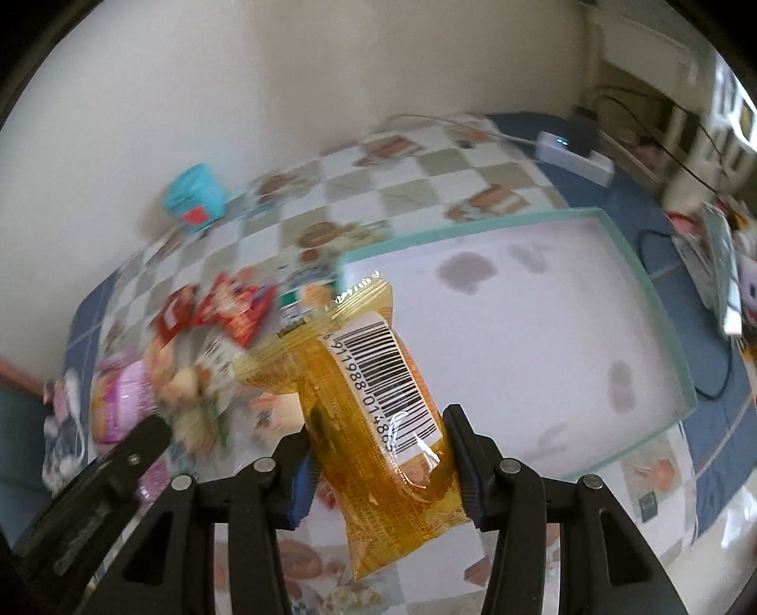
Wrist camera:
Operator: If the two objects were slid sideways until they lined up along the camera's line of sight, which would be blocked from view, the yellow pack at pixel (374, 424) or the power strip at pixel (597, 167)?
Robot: the power strip
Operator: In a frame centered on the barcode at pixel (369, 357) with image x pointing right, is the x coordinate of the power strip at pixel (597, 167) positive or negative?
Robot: positive
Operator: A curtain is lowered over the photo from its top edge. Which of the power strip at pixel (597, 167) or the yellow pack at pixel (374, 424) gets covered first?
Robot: the power strip
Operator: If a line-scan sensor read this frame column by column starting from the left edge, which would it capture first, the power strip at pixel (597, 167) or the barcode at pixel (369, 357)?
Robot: the barcode
